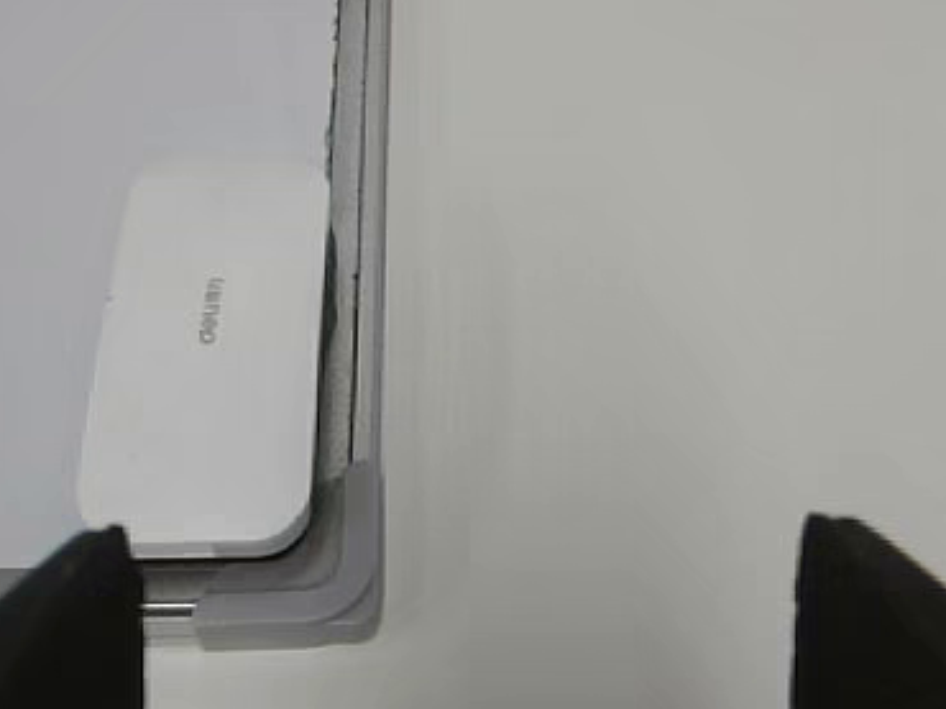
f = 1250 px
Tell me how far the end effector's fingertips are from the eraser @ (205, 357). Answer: Something like 0.234 m.
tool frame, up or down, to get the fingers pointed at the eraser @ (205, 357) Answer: You'd move down.
